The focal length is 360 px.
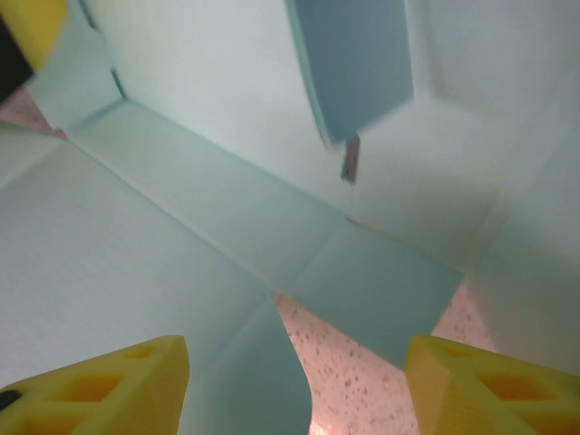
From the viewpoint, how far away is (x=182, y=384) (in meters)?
0.090

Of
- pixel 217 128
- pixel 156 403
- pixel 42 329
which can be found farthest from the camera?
pixel 217 128

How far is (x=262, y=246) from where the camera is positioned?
0.442 feet

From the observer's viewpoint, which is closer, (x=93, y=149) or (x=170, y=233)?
(x=170, y=233)

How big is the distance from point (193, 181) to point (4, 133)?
0.336 ft

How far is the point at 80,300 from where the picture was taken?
0.128 metres

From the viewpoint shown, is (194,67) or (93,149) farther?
(93,149)

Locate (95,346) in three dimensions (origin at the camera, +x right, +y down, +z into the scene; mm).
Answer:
(-65, 41, 116)

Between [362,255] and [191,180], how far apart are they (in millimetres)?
80

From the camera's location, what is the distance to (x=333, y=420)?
0.634 ft

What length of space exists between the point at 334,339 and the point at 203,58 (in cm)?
15.5

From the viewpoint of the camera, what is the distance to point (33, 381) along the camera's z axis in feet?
0.222

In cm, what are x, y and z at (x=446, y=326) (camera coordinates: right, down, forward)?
(8.0, 5.4, 18.2)

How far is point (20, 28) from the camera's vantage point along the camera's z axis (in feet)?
0.427

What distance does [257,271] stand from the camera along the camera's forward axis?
12.9 cm

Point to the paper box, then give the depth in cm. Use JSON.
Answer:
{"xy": [181, 227], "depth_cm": 14.2}

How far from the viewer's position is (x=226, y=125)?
152mm

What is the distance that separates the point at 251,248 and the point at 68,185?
3.66 inches
